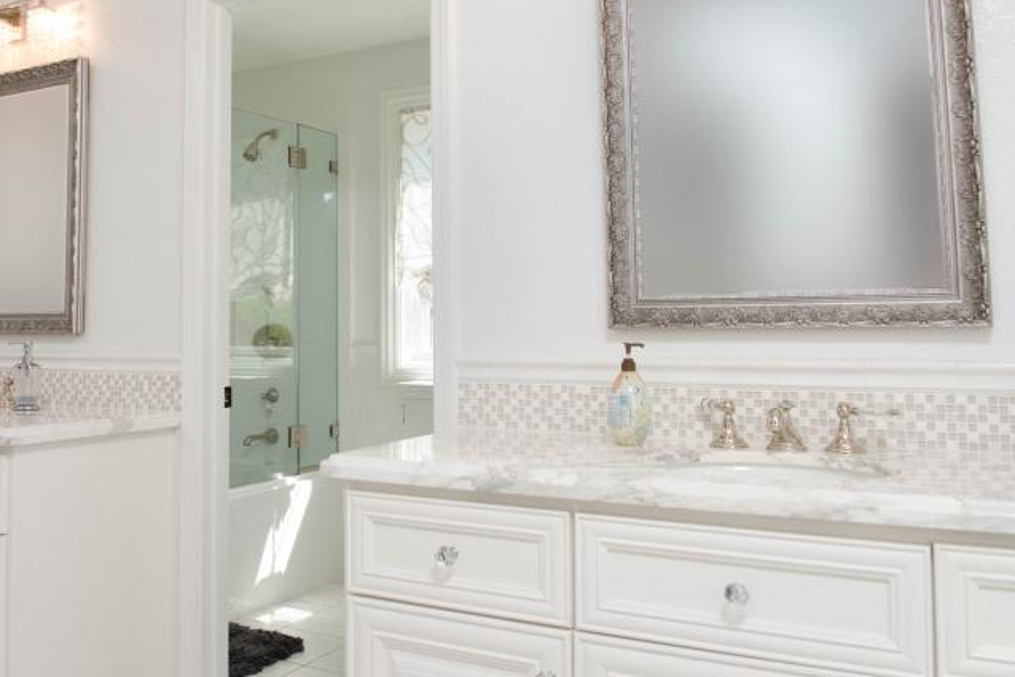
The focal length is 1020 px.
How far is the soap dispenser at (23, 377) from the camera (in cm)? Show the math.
Opposite edges: (25, 340), (25, 413)
Physical size: about 22.1 cm
Size in pixels = 413 - 340 = 73 px
Depth = focal length * physical size / size in pixels = 1020 * 22.1 / 73 = 308.8 cm
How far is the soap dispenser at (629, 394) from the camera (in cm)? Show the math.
Opposite edges: (629, 341), (629, 447)
Physical size: about 20.9 cm
Size in pixels = 447 - 341 = 106 px
Depth = focal length * physical size / size in pixels = 1020 * 20.9 / 106 = 201.1 cm
